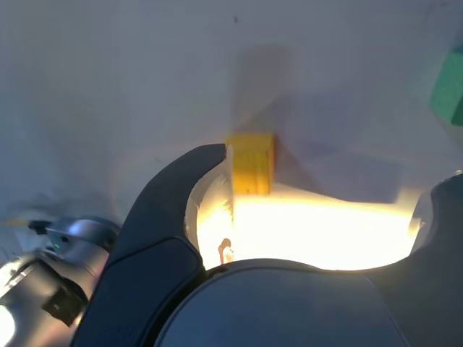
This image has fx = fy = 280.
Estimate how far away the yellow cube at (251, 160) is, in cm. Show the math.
Real span: about 5.5 cm
Edges: (251, 133), (251, 194)
Span in pixels = 194 - 133 = 61 px
Depth = focal length * real span / span in pixels = 280 * 5.5 / 61 = 25.2 cm
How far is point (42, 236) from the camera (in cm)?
41.9
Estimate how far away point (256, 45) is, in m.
0.22
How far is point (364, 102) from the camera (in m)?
0.22
